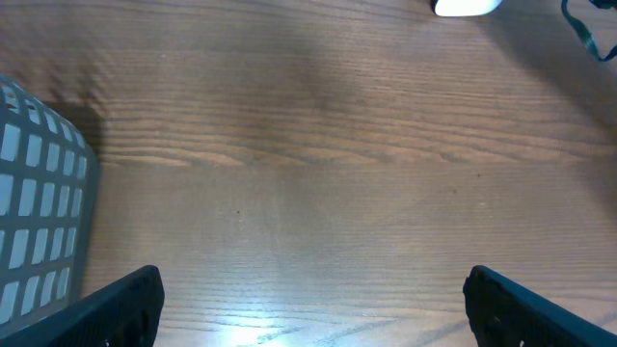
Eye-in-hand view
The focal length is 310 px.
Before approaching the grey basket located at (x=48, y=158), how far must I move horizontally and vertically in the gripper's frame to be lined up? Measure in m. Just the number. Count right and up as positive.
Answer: [-0.210, -0.025]
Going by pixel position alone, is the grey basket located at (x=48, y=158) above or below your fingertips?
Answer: above
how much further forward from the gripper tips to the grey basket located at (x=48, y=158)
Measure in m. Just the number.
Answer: 0.157
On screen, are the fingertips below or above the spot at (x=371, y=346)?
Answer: above
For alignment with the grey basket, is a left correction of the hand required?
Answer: yes
